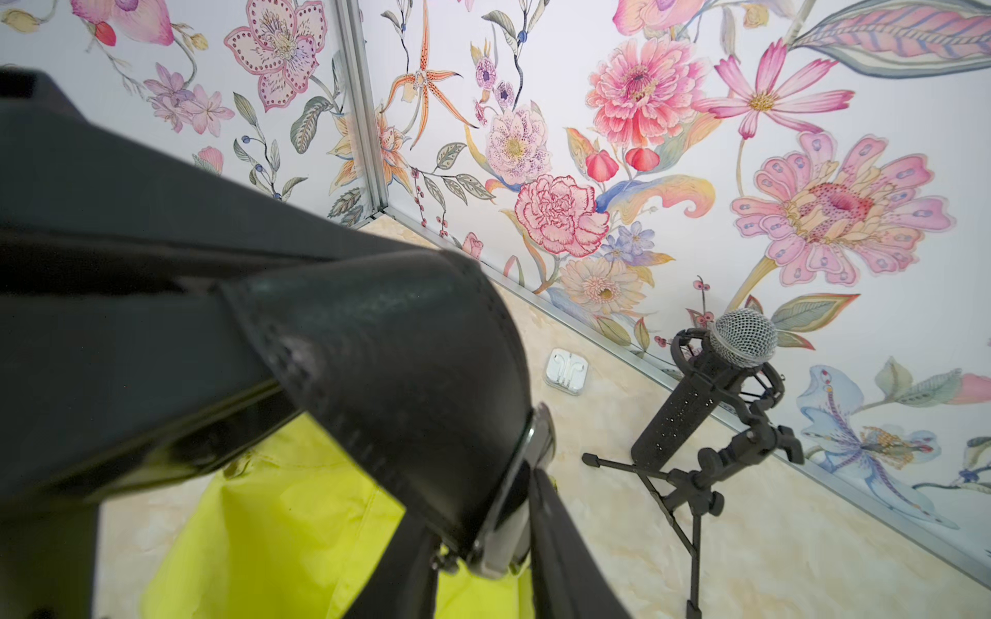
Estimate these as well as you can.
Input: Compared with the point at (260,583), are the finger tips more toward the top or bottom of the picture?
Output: Top.
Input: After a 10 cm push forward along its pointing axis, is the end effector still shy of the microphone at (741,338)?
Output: Yes.
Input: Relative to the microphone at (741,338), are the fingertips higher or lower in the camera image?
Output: Lower.
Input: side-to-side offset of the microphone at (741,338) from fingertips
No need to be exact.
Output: 9 in right.
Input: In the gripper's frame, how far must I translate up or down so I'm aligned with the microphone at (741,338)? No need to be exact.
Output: 3 in down.
